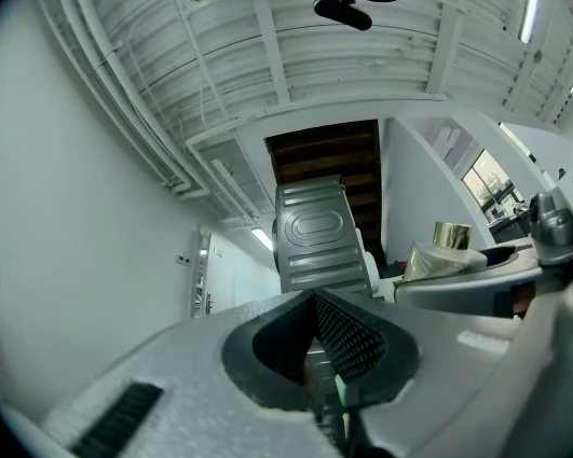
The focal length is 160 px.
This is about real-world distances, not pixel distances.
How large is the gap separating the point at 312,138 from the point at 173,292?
230.8 centimetres

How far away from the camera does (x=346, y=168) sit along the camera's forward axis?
67.89 inches

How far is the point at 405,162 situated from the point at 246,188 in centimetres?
207.5

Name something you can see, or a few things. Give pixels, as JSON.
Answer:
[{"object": "bottle", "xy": [449, 254]}]

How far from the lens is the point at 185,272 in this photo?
1.91 metres

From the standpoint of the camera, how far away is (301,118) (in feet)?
4.20

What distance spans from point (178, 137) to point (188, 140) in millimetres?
365

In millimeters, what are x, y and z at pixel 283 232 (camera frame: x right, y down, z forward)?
(-20, 20, 995)

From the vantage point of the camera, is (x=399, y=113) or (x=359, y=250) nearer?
(x=359, y=250)

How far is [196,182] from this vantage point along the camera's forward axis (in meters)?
1.89

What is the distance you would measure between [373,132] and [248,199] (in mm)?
1811

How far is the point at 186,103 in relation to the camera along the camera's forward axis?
125.7cm

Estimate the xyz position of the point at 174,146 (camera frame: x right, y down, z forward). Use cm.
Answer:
(-111.6, -77.1, 134.6)

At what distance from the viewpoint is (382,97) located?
104.4cm

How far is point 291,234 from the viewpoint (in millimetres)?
976

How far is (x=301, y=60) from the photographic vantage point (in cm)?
98.5

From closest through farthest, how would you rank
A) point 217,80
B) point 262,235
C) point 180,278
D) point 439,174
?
point 439,174, point 217,80, point 180,278, point 262,235

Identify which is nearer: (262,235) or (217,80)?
(217,80)
